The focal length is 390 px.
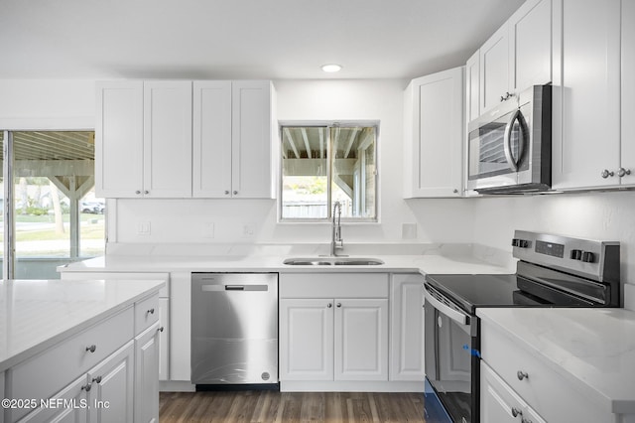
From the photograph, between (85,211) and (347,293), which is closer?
(347,293)

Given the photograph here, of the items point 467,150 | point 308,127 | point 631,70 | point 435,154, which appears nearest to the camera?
point 631,70

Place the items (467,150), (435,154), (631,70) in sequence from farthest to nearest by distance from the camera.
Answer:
(435,154), (467,150), (631,70)

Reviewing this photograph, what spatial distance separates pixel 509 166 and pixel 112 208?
3035mm

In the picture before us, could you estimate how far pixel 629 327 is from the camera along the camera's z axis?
1.30 meters

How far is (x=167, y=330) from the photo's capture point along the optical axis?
2619 millimetres

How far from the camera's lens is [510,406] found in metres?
1.27

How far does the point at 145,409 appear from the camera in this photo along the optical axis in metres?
1.77

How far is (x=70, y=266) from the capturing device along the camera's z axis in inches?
104

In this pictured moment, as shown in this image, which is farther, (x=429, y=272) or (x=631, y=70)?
(x=429, y=272)

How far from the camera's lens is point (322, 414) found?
2414 millimetres

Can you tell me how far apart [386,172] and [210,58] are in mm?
1628

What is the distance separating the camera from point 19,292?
5.41ft

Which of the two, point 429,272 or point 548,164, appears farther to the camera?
point 429,272

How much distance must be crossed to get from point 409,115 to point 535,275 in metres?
1.55

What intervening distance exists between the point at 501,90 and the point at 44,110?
355cm

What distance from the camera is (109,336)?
146cm

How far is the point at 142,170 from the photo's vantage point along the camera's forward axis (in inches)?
116

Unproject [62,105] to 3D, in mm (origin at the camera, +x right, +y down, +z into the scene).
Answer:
(-2185, -904, 3297)

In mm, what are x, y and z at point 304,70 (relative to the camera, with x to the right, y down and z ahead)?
(-106, -1111, 3051)

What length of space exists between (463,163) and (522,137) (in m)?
1.03

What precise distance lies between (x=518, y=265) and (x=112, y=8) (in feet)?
8.76

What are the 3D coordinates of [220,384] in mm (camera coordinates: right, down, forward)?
(-682, 1220, 2717)
